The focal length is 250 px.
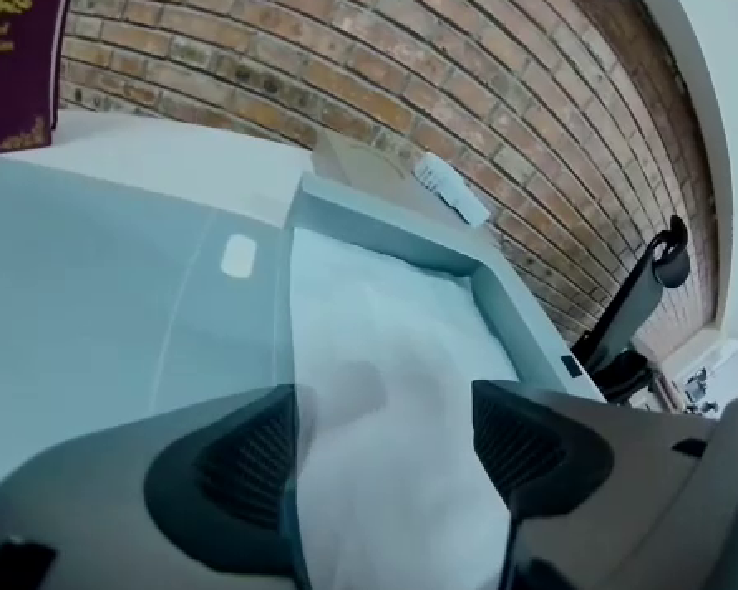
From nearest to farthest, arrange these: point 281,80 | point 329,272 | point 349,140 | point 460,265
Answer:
point 329,272 < point 460,265 < point 349,140 < point 281,80

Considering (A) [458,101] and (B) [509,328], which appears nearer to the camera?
(B) [509,328]

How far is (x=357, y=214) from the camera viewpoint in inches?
7.18

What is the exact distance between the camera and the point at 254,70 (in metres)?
0.34

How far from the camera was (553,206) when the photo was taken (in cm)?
53.7

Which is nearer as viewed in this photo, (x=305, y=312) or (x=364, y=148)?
(x=305, y=312)

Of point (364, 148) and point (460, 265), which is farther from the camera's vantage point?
point (364, 148)

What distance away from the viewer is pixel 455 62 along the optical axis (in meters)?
0.33

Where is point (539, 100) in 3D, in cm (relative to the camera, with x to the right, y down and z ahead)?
(35.4, -39.8, 35.9)

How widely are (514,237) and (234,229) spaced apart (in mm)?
677

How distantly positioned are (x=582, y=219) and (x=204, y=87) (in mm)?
1000

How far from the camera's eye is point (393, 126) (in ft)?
1.40

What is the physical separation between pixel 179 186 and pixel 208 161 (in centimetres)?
5.6

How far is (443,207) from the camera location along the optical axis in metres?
0.30

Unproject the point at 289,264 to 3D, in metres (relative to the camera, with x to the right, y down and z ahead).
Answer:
(-0.058, -0.022, 0.176)

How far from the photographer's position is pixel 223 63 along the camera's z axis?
32.5 cm

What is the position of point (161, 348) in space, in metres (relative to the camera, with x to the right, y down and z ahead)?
(-0.100, 0.028, 0.103)

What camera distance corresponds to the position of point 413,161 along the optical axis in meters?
0.48

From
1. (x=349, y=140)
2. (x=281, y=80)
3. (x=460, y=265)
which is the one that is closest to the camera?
(x=460, y=265)

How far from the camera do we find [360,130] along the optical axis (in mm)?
433

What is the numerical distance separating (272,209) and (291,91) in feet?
1.18

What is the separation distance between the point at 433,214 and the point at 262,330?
21.5cm

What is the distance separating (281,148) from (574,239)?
808mm
